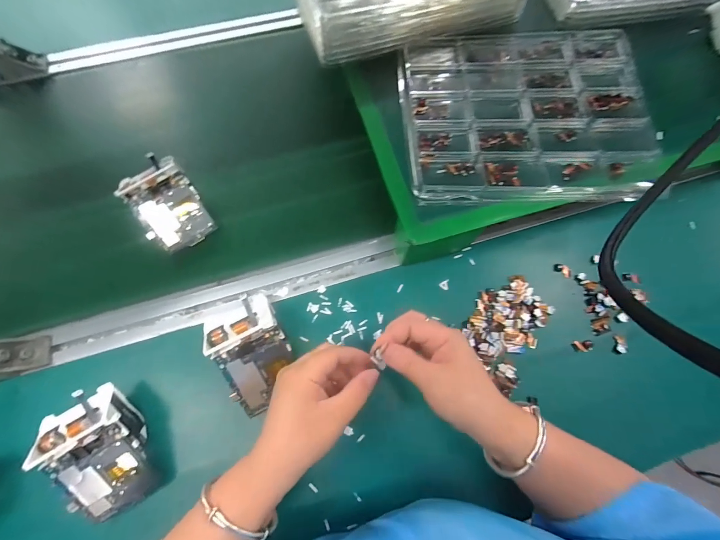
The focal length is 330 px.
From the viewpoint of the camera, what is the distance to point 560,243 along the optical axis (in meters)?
0.424

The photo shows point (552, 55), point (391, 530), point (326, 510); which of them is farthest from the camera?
point (552, 55)

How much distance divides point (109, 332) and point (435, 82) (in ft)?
1.631

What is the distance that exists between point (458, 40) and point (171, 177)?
1.289ft

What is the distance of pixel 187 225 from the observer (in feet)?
1.326

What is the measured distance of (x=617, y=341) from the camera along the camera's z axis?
0.397 meters

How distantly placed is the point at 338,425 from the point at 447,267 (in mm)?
245

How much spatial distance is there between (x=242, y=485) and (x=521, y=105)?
0.467 m

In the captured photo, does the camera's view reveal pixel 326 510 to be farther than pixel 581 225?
No

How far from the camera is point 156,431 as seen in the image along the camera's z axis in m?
0.354

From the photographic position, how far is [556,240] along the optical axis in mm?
423

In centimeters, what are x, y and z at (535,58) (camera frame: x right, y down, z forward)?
(22.1, -26.8, 41.4)

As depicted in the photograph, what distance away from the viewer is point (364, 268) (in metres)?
0.420

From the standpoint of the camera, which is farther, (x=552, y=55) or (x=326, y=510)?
(x=552, y=55)

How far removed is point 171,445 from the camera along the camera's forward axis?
35.5cm

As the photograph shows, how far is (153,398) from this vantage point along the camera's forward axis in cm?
36.5

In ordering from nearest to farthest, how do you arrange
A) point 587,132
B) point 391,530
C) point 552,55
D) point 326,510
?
point 391,530 < point 326,510 < point 587,132 < point 552,55

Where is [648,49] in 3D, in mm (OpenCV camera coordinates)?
(441, -338, 502)

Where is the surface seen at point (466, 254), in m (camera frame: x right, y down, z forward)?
(0.138, -0.020, 0.425)

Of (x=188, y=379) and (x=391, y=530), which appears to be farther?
(x=188, y=379)

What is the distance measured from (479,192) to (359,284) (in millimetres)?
174

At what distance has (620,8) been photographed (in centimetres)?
43.7

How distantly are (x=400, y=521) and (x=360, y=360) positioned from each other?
127 millimetres
